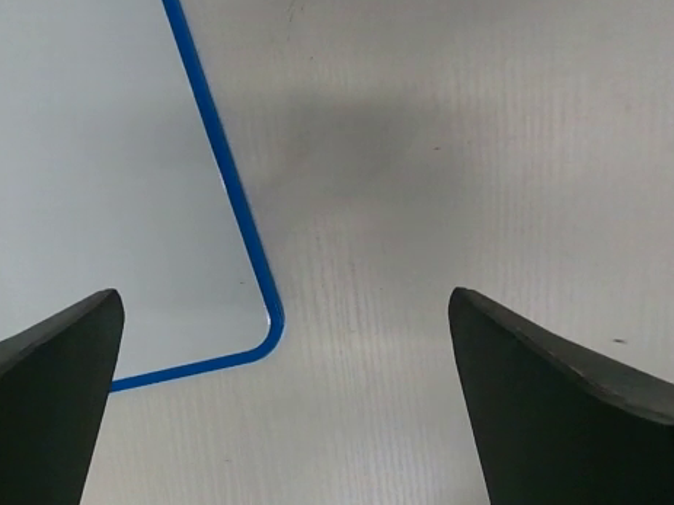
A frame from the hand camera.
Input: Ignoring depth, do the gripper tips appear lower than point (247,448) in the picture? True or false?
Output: false
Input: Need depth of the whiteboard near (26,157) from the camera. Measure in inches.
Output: 10.6
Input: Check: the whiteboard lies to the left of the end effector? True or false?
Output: true
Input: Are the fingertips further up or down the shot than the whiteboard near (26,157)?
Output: down
